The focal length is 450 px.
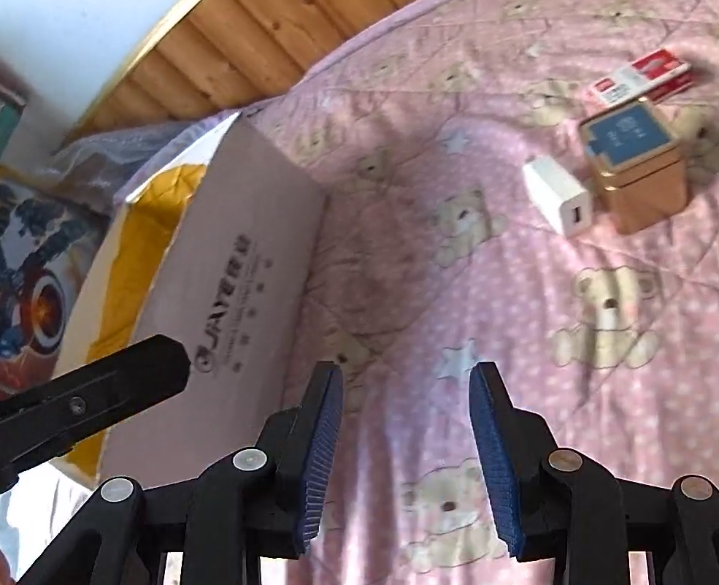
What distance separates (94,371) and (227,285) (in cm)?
19.5

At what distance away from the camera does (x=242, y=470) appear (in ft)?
0.249

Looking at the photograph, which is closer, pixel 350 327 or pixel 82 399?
pixel 82 399

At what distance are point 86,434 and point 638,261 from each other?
9.79 inches

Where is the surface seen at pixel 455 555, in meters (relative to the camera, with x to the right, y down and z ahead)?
(0.045, 0.132, 0.193)

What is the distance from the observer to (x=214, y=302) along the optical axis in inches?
11.49

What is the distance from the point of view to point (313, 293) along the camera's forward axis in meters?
0.362

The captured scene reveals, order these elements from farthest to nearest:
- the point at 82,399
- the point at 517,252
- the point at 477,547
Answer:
1. the point at 517,252
2. the point at 477,547
3. the point at 82,399

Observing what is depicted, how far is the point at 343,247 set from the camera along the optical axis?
0.368 metres

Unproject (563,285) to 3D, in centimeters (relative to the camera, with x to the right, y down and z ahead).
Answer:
(11.1, -0.2, 22.7)

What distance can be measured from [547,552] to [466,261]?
0.227 m

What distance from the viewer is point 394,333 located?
0.950 feet

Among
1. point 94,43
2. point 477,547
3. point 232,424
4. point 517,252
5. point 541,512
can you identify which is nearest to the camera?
point 541,512

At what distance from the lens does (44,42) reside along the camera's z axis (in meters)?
0.607

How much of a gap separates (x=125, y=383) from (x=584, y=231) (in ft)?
0.778

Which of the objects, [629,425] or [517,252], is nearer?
[629,425]

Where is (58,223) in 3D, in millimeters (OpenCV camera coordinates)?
(-629, -128, 774)

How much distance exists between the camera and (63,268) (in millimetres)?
768

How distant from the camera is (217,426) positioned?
0.273 m

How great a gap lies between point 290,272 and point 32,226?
73.6 cm

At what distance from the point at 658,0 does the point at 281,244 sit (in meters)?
0.398

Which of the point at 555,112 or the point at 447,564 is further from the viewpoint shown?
the point at 555,112

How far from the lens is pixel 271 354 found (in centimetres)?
32.5
